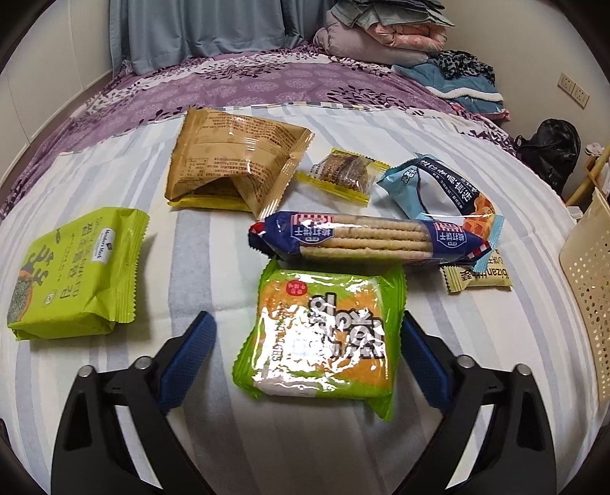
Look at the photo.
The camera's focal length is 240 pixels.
the depth at the small yellow-edged packet @ 339,175? Reply in plain English.
The camera's distance to the small yellow-edged packet @ 339,175 comes out to 155 mm.
Straight-line distance, the small yellow-edged packet @ 339,175 to the pale yellow packet @ 480,276? Reply in plain English.
A string stretched from the small yellow-edged packet @ 339,175 to the pale yellow packet @ 480,276 would measure 123 mm.
how far is it the brown bag @ 236,160 to the blue cracker pack @ 366,238
Reply in plain English.
Between the brown bag @ 236,160 and the blue cracker pack @ 366,238, the distance is 95 mm.
Need to know if pixel 244,401 is further from the camera than the brown bag @ 236,160. (Y/N)
N
How far away does the light blue bag @ 439,190 sit from the point where this was shot? Reply in plain English.
The camera is separated from the light blue bag @ 439,190 by 146 mm.
What depth would a depth sensor at the camera report for the blue cracker pack @ 366,238? Reply in plain English.
The estimated depth of the blue cracker pack @ 366,238 from the camera is 103 mm.
Find how much deeper pixel 384,167 is than the pale yellow packet @ 480,276 in this image. Reply in plain English.
Along the optical axis, pixel 384,167 is offset behind the pale yellow packet @ 480,276 by 49 mm.
How far is the green-and-orange packet @ 320,335 from where the picture was taken? Reply in plain English.
From the viewpoint of this photo, the green-and-orange packet @ 320,335 is 94 mm away.
